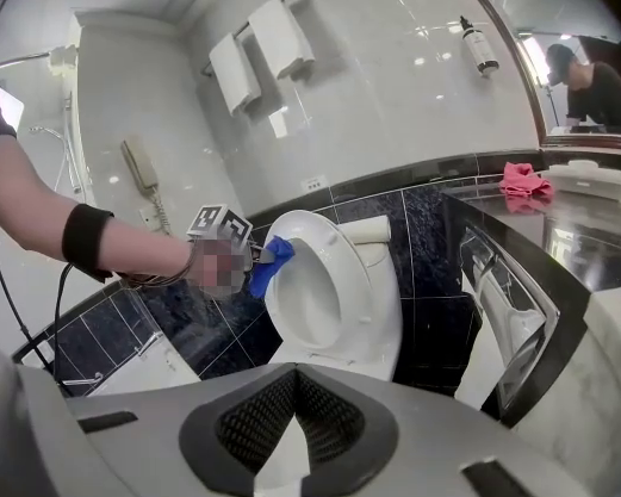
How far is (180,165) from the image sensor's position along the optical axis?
602 mm

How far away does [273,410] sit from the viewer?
0.07 meters

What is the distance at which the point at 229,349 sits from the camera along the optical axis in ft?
2.16

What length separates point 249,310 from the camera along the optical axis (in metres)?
0.80

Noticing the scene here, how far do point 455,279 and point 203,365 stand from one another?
3.276 feet

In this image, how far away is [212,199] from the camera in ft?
2.37

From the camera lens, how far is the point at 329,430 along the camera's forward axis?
0.196 feet

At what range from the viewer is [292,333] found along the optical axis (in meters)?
0.56

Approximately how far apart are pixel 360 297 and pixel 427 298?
0.38m

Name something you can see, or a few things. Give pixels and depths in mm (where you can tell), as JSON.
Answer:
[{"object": "toilet", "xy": [333, 286]}, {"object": "cloth", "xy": [280, 250], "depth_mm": 418}]

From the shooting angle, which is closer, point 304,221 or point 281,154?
point 304,221

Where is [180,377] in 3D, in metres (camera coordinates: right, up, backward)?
(-0.563, -0.549, -0.544)

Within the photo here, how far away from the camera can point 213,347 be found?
1.978ft

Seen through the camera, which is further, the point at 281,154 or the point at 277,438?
the point at 281,154

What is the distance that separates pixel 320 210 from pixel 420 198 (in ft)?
1.13

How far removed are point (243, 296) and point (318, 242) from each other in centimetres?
52.6

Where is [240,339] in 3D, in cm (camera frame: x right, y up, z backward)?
(-32.1, -41.3, -72.0)

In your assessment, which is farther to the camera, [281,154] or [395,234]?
[281,154]
